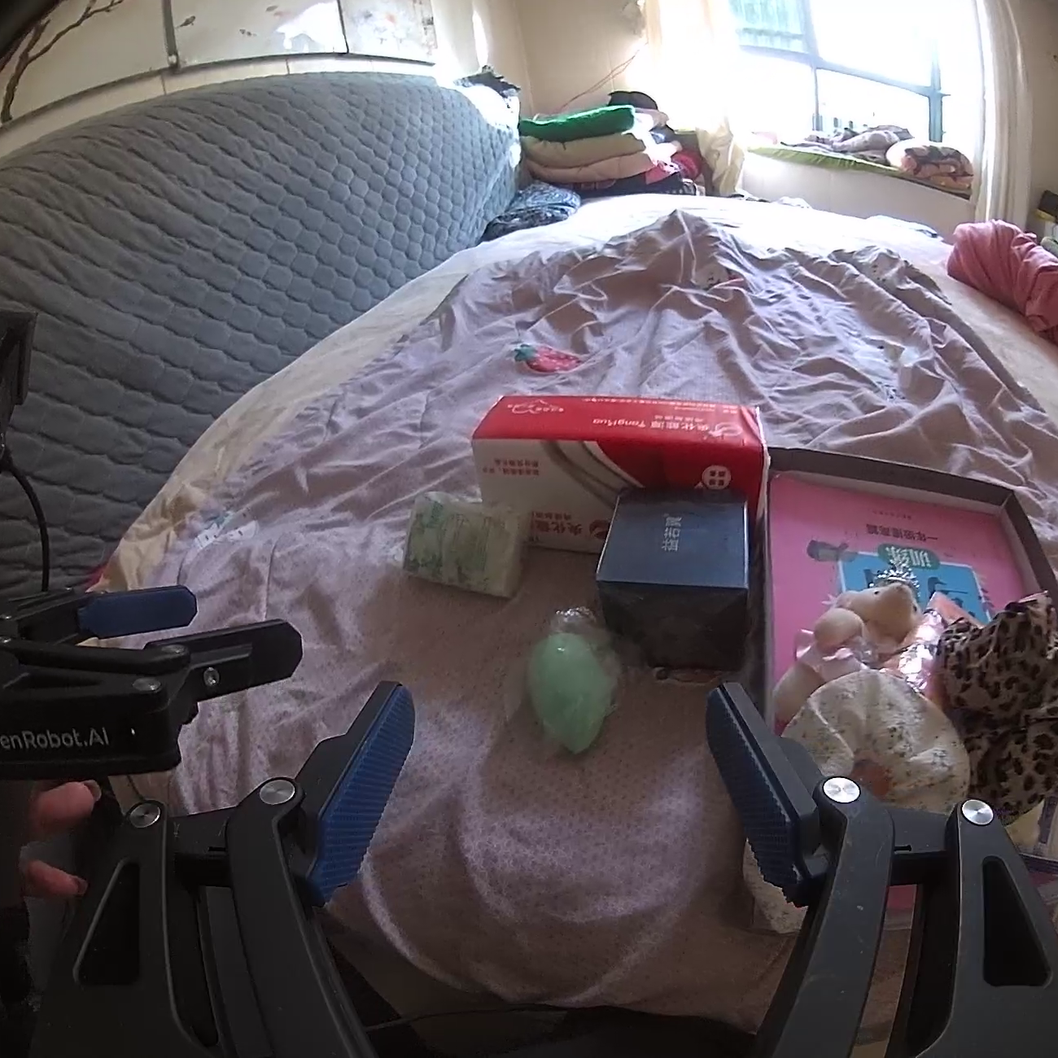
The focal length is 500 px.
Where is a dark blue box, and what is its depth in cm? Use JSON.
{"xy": [676, 570], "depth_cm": 23.5}
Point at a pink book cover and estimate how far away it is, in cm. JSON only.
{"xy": [892, 530], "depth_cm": 30.2}
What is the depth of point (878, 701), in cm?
16.4
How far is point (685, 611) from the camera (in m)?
0.239
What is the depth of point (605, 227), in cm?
103.9
